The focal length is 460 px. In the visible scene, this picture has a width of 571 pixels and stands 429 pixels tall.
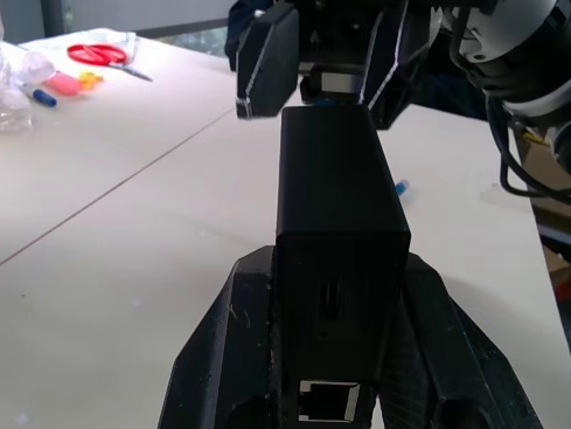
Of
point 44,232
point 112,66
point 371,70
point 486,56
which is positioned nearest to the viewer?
point 371,70

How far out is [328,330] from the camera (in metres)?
0.078

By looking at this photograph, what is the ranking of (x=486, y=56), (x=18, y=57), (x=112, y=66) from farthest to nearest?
(x=112, y=66) > (x=18, y=57) > (x=486, y=56)

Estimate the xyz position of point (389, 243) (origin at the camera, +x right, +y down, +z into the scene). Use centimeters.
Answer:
(1.6, 0.5, 7.0)

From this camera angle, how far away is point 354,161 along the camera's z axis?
0.286 feet

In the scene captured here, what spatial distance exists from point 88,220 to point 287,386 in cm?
31.4

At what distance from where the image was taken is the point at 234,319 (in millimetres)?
70

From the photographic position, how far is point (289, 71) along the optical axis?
0.158 meters

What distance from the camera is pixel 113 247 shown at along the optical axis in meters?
0.333

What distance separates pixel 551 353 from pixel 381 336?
11.44 inches

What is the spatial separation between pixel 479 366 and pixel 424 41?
116 mm

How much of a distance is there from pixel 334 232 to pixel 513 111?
255 millimetres

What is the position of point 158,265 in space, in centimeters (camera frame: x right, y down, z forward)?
(-9.0, 3.7, 32.4)

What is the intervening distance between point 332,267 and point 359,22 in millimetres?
119

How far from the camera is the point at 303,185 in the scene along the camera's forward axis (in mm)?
80

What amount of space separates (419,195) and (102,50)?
20.71 inches

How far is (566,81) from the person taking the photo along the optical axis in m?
0.253

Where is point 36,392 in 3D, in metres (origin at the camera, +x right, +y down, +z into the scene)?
(-0.127, 0.091, 0.227)

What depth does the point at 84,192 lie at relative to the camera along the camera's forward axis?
15.25 inches

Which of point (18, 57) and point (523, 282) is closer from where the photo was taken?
point (523, 282)

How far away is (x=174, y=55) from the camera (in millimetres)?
763

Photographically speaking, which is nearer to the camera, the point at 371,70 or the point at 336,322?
the point at 336,322

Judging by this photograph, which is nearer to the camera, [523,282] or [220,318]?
[220,318]
